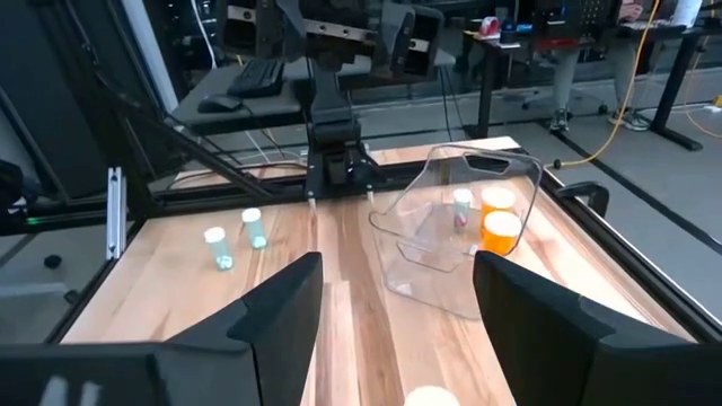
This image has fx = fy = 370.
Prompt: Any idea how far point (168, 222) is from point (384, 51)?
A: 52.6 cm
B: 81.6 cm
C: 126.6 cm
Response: A

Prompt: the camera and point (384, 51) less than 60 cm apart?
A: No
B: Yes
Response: B

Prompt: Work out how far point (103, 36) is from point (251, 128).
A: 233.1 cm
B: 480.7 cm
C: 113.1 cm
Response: A

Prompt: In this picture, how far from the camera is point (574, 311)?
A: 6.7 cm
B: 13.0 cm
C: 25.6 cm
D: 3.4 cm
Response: A

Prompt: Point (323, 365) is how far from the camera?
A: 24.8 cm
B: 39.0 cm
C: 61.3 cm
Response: B

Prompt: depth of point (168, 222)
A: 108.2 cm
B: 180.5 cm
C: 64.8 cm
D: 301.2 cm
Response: C

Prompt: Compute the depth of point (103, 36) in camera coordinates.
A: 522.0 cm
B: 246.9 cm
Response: B

